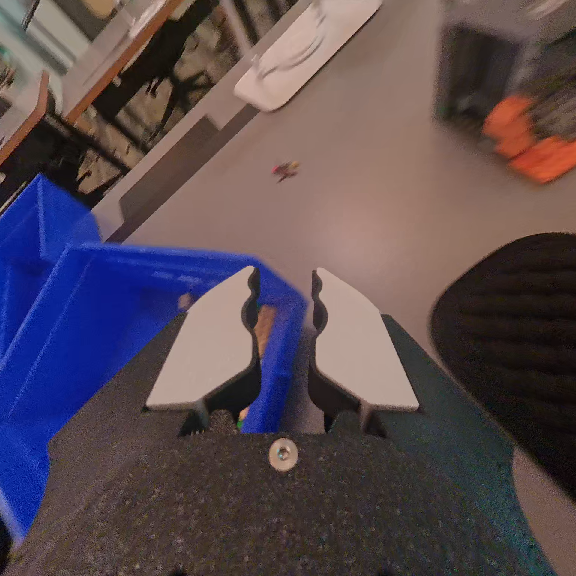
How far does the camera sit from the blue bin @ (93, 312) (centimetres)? It's roughly 32cm from the lens.
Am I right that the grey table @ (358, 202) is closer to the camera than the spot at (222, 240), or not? yes
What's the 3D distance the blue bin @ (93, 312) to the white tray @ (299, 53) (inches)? Roughly 20in in a straight line.
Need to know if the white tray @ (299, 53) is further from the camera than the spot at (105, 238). no
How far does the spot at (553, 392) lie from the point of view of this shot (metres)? I'd estimate 0.14m.
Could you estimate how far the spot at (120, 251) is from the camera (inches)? It's roughly 10in from the lens.
